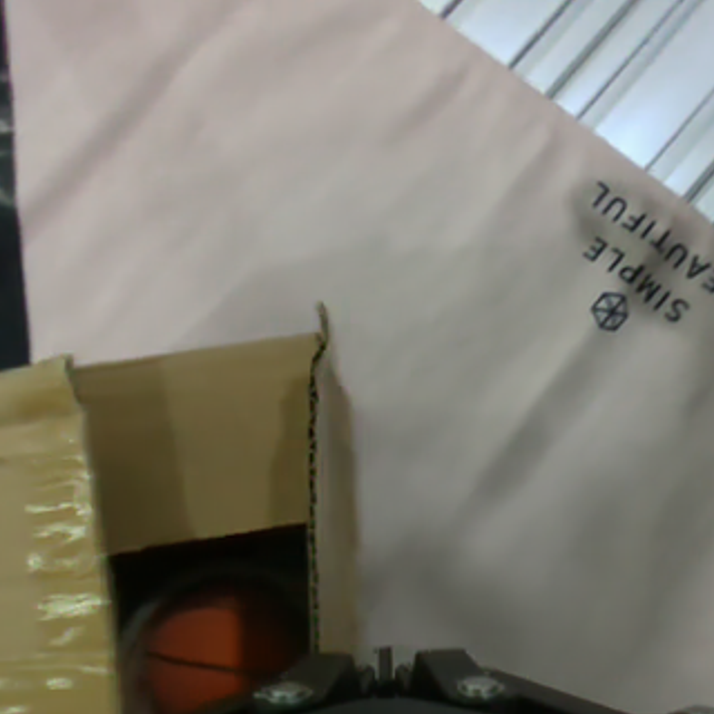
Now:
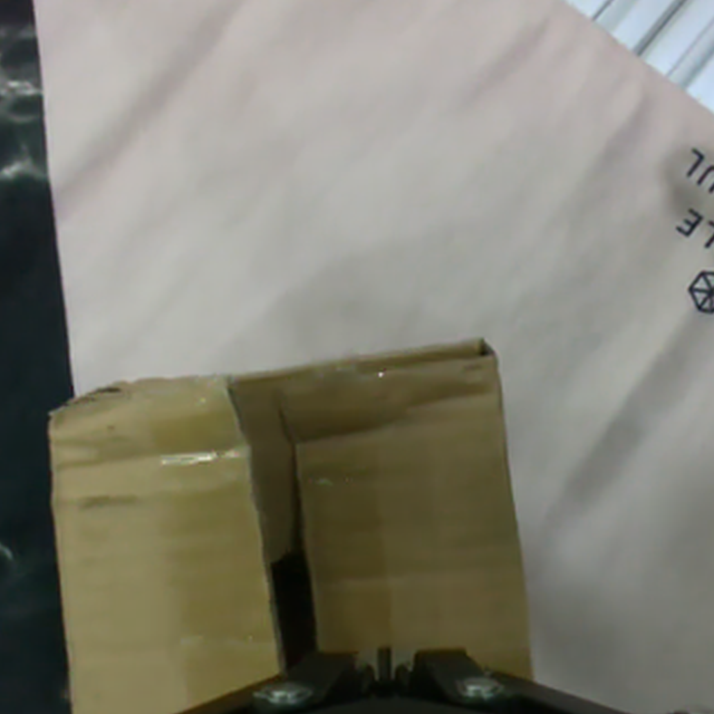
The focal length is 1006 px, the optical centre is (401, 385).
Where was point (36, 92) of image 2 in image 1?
[9, 129]
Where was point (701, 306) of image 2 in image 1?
[603, 324]
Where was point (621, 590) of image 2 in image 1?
[525, 582]
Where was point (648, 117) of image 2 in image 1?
[558, 152]
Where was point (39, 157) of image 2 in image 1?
[8, 186]
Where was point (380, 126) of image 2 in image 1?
[313, 159]
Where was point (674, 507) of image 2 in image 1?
[577, 507]
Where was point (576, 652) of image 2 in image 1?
[482, 638]
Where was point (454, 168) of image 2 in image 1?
[379, 197]
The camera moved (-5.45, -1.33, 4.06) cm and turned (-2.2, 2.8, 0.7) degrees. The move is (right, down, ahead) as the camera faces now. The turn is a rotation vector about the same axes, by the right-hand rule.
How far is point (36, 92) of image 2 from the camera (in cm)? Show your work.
In image 1: (9, 129)
Lens distortion: small
Corrected for the turn = (9, 129) rotated by (2.2, -2.8, -0.7) degrees = (-57, 87)
Parallax in x = -57 − 36 = -93 px
Pixels from centre = -57 − 401 = -458 px
Depth = (focal length × move right − pixels from centre × move ahead) ÷ parallax = (1006 × (-5.45) − (-458) × 4.06) ÷ (-93) = (-5482.7 − (-1859.48)) ÷ (-93) = -3623.22 ÷ (-93) = 39.0 cm
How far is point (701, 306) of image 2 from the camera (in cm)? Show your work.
In image 1: (603, 324)
Lens distortion: small
Corrected for the turn = (603, 324) rotated by (2.2, -2.8, -0.7) degrees = (552, 284)
Parallax in x = 552 − 701 = -149 px
Pixels from centre = 552 − 401 = 151 px
Depth = (focal length × move right − pixels from centre × move ahead) ÷ parallax = (1006 × (-5.45) − 151 × 4.06) ÷ (-149) = (-5482.7 − 613.06) ÷ (-149) = -6095.76 ÷ (-149) = 40.9 cm
